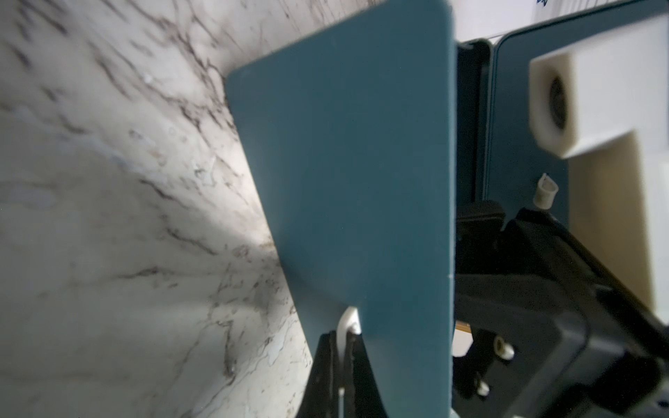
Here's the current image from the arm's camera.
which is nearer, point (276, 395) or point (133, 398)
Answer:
Measured from the camera, the closer of point (276, 395) and point (133, 398) is point (133, 398).
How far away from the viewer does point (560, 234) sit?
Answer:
The distance from the camera to point (560, 234) is 10.1 centimeters.
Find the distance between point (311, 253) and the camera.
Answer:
The distance between the lens and point (311, 253) is 8.9 centimeters.
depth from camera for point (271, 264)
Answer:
Point (271, 264) sits 10.0 centimeters from the camera.
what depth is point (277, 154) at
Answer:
The depth of point (277, 154) is 7.7 centimeters.
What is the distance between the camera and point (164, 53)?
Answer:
The z-distance from the camera to point (164, 53) is 6.2 centimeters.
